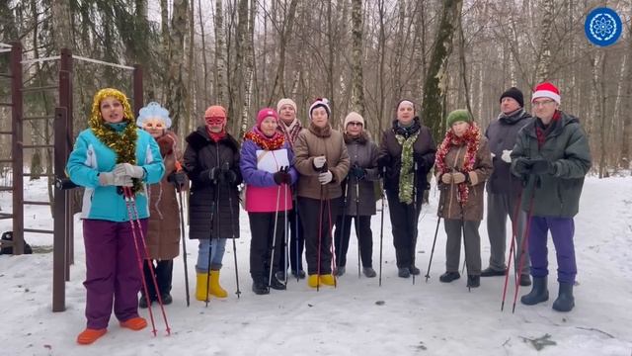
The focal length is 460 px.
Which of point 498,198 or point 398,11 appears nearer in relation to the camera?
point 498,198

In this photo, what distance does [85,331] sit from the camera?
3.53 m

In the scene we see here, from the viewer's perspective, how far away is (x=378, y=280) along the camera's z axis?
506cm

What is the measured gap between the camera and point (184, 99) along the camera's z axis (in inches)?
313

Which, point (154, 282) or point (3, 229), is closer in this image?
point (154, 282)

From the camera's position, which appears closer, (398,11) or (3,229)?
(3,229)

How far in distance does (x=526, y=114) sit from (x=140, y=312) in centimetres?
427

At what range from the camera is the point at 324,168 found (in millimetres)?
4484

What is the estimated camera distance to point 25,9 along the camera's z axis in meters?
9.59

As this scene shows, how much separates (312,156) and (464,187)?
1.55 m

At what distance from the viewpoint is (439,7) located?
14523 millimetres

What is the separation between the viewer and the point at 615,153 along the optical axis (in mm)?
22516

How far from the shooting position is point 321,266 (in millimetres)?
4863

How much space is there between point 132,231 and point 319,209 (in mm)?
1878

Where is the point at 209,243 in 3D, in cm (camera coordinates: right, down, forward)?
(-100, 62, 434)

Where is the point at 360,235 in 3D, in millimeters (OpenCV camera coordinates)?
(505, 649, 5184)

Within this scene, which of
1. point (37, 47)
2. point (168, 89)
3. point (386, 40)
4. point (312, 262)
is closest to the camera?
point (312, 262)

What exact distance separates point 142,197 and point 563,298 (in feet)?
12.1

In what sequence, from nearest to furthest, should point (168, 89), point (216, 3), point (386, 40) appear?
point (168, 89), point (216, 3), point (386, 40)

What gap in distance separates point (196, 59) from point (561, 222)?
2092 centimetres

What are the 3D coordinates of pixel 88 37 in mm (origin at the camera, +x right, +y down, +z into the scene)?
(-4813, -2975, 9750)

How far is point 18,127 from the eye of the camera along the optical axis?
5926 mm

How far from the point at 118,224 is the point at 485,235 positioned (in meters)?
5.66
